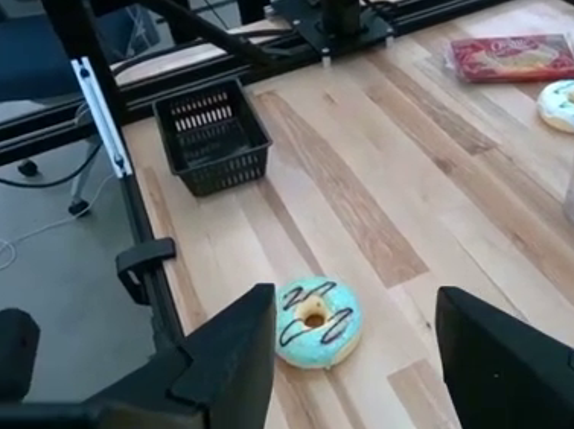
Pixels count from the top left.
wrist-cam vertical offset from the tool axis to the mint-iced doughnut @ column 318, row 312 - 16.5 centimeters down
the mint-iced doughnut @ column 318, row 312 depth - 42.1 centimeters
